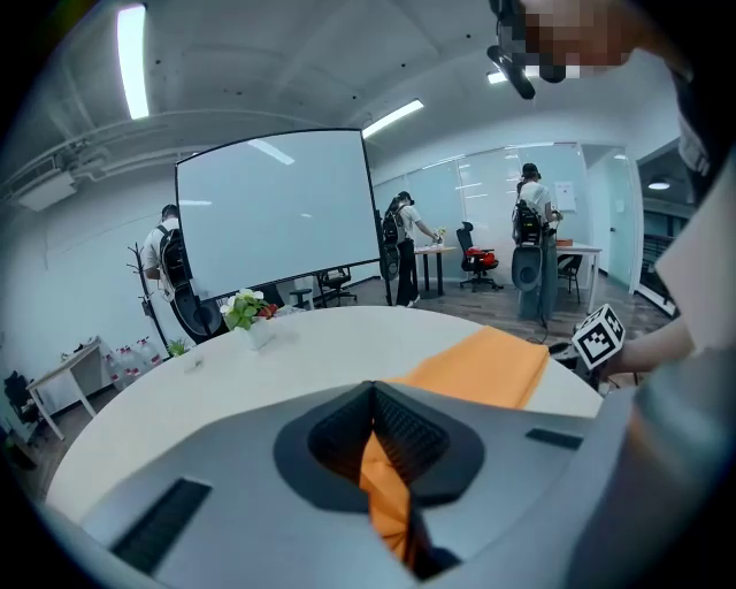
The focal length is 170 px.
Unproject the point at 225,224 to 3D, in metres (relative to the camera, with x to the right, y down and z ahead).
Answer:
(-0.790, -0.398, 0.759)

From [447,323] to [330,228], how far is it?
86.4 centimetres

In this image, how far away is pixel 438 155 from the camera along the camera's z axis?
8.567ft

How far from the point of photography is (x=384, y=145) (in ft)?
10.312

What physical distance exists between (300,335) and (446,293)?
269.8cm

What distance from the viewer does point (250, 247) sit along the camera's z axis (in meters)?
0.840

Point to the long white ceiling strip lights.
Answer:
(133, 60)

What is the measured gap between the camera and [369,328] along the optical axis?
41.7 cm

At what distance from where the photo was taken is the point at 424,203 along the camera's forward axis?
10.288ft

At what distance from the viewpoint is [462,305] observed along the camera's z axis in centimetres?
217.5

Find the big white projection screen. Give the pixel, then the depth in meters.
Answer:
(276, 219), 0.855 meters

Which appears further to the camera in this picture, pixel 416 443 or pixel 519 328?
pixel 519 328

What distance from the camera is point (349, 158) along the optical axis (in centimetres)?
89.4

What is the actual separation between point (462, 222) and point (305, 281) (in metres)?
2.963

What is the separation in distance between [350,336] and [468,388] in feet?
0.891

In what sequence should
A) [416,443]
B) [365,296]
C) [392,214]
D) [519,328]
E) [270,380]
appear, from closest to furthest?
[416,443]
[270,380]
[519,328]
[392,214]
[365,296]

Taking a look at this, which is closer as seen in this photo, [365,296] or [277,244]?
[277,244]

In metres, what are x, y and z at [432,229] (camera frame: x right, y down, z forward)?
(1.292, -1.346, 3.218)

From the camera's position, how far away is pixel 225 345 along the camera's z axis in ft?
1.376
